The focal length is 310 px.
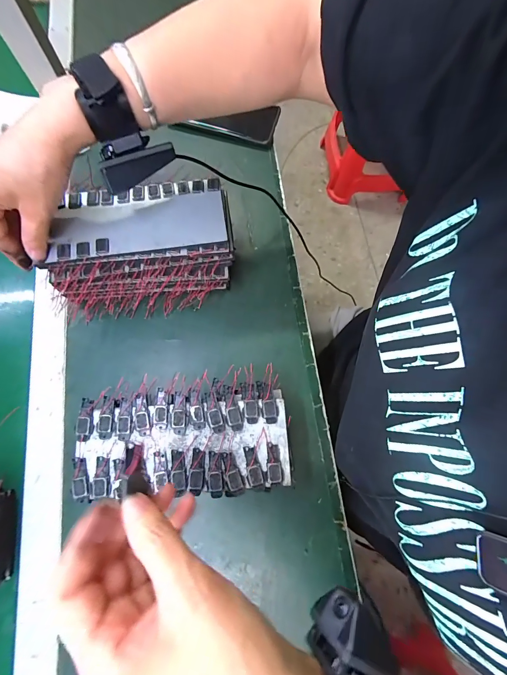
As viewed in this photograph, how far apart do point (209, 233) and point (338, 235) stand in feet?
3.350

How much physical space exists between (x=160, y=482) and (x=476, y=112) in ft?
1.159

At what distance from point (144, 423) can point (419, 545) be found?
0.238 meters

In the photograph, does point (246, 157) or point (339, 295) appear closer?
point (246, 157)

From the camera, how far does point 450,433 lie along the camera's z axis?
0.619 ft

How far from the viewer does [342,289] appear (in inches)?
46.71

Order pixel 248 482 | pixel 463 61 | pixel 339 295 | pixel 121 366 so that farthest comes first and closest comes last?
pixel 339 295, pixel 121 366, pixel 248 482, pixel 463 61

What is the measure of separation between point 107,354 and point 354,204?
117.8 centimetres

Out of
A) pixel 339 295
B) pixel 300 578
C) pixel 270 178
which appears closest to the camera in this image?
pixel 300 578

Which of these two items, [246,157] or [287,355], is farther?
[246,157]

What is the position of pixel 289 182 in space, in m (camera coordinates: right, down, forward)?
(0.145, -0.618, 1.235)

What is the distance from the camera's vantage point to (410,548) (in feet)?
0.686

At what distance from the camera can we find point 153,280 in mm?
359

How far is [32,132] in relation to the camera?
0.779 feet

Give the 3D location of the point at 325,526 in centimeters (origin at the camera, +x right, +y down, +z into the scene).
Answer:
(7.8, 20.3, 33.3)

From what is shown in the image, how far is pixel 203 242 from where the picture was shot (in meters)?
0.327

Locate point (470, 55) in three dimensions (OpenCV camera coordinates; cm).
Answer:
(11.8, -15.5, 16.9)

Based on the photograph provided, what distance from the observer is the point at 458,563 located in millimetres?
181

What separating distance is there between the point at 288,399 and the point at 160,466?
15.7cm

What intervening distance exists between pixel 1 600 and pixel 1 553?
20.5cm

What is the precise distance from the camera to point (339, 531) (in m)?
0.333

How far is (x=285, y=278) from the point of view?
1.339 ft

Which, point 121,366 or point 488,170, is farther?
point 121,366
